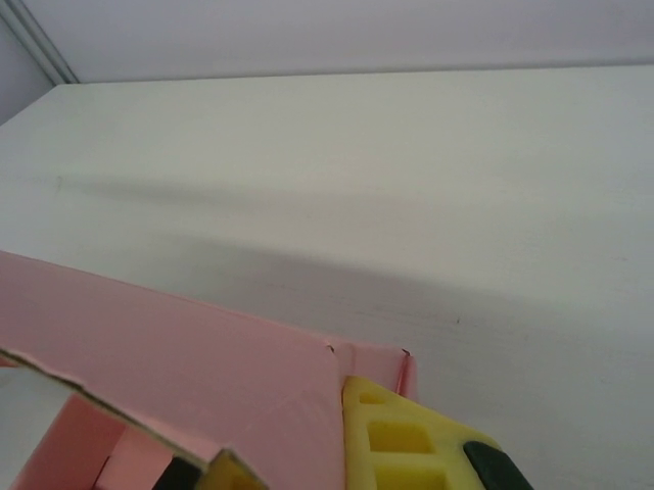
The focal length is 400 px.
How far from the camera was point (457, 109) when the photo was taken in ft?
1.076

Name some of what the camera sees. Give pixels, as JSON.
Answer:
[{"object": "paper box", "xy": [204, 368]}]

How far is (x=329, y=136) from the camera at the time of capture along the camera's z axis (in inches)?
13.51

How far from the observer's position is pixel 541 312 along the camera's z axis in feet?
0.656

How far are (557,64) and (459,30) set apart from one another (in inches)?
3.67

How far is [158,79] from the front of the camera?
0.546 meters

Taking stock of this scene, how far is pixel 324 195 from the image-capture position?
0.294 m

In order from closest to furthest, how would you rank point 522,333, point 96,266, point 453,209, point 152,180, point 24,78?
point 522,333 → point 453,209 → point 96,266 → point 152,180 → point 24,78

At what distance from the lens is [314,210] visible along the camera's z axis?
0.937 ft

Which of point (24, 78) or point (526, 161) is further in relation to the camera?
point (24, 78)

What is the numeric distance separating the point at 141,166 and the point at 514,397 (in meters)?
0.361

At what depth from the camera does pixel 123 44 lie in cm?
52.9

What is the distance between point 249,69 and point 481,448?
50.4 cm

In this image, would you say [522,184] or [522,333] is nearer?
[522,333]

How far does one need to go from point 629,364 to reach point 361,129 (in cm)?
24.8

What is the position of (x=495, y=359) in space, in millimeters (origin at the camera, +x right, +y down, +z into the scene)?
(79, 55, 190)

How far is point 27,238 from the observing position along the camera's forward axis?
34.3cm

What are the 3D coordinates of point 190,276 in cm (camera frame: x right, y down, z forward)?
(-9.4, 2.1, 27.0)
